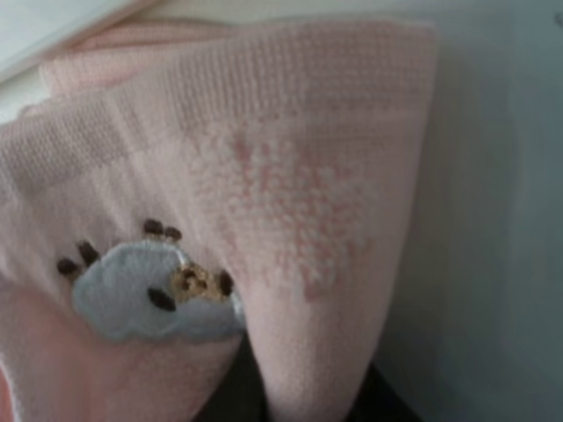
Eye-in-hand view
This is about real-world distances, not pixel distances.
As the crow flies, pixel (524,106) to pixel (533,192) is 0.6 inches.
Relative to the camera, pixel (465,82) sits at a depth of 3.9 inches.
Seen from the camera, pixel (487,280) lies at a depth of 4.1 inches.
The z-distance from the camera to pixel (3,61) is 7.4 inches.
The distance between the lens and pixel (533,192) is 3.9 inches.
